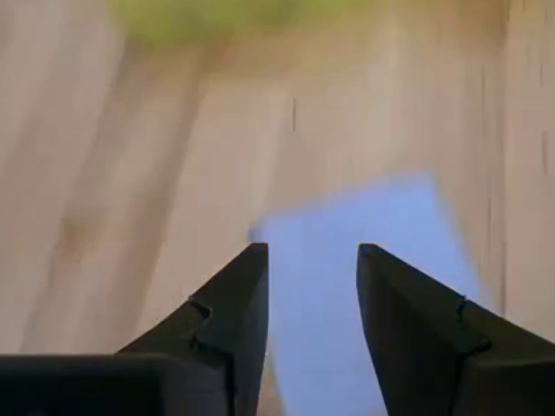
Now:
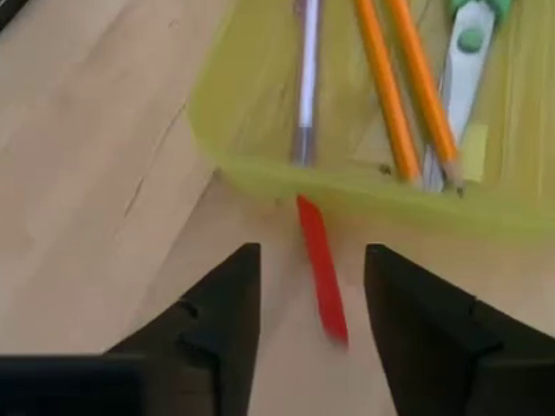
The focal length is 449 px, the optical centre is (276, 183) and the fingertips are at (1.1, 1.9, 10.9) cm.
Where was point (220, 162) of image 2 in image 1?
[130, 24]
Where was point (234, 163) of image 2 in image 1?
[140, 12]
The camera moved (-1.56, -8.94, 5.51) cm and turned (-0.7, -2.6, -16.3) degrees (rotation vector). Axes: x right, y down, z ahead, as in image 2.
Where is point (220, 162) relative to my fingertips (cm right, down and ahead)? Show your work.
Same point in image 1: (130, 24)
Lens distortion: small
Corrected for the turn = (130, 24) rotated by (0.7, 2.6, 16.3) degrees = (202, -12)
Shift in y = -12 - 162 = -174 px
Pixels from centre = -12 - 183 = -195 px
Depth = (focal length · move down - pixels from centre · move ahead) / shift = (449 · (-8.94) - (-195) · 5.51) / (-174) = (-4014.06 - (-1074.45)) / (-174) = -2939.61 / (-174) = 16.9 cm
Right of the camera = (x - centre x) · depth / focal length = (220 - 276) · 16.9 / 449 = -2.1 cm
Down from the camera = (y - centre y) · depth / focal length = (162 - 183) · 16.9 / 449 = -0.8 cm
Offset = (right, down, depth) - fingertips = (-2.1, -0.8, 16.9) - (1.1, 1.9, 10.9) = (-3.2, -2.7, 6.0) cm
Between the fingers? no
